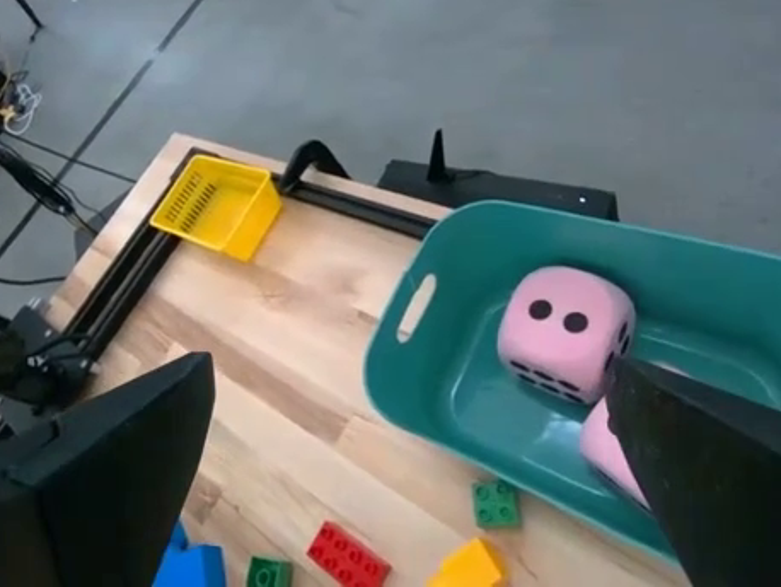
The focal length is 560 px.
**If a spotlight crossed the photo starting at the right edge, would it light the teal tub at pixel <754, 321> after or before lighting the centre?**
before

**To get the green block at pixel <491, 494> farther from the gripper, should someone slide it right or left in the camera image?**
right

